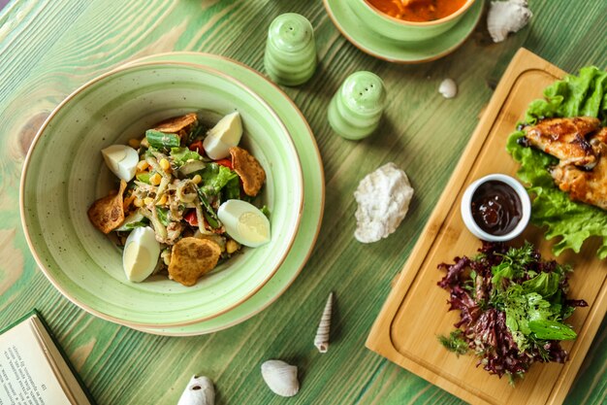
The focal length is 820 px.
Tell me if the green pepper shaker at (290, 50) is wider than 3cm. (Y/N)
Y
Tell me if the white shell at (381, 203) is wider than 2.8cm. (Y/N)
Y
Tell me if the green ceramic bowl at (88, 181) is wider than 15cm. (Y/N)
Y
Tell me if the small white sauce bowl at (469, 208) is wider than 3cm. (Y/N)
Y
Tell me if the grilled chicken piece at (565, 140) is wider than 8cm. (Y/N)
N
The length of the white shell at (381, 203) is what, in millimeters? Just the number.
80
